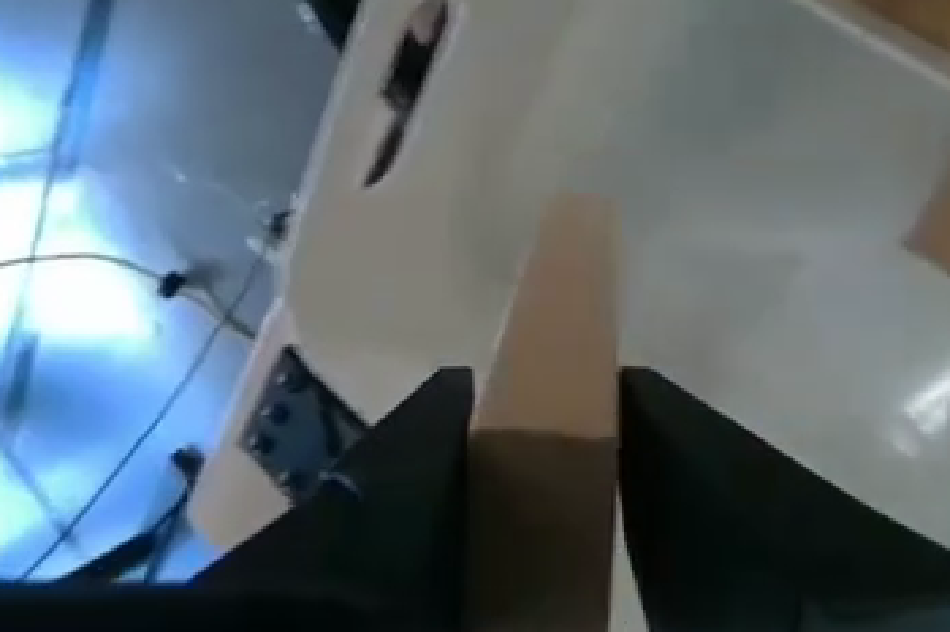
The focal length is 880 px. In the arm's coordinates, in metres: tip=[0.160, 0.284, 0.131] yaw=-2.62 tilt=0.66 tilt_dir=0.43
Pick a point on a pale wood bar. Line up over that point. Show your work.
Pale wood bar: pixel (546, 429)
Spot straight below the gripper: (865, 207)
Error right in the image ~ 0.011 m (measured parallel to the ground, though from here the point appears left of the landing spot)
Error up in the image ~ 0.010 m (measured parallel to the ground, though from here the point appears below the landing spot)
Image right, in the arm's axes = (cos(yaw), sin(yaw)) = (cos(-2.62), sin(-2.62)) = (-0.867, -0.498)
Image up, in the arm's axes = (-sin(yaw), cos(yaw)) = (0.498, -0.867)
Move = error right * image right + error up * image up = 0.011 * (-0.867, -0.498) + 0.010 * (0.498, -0.867) = (-0.005, -0.014) m
Target = tip + move = (0.160, 0.284) + (-0.005, -0.014) = (0.155, 0.270) m
Distance to move = sqrt((-0.005)**2 + (-0.014)**2) = 0.015 m
Lined up before moving (within 0.02 m)? 0.015 < 0.02, so yes
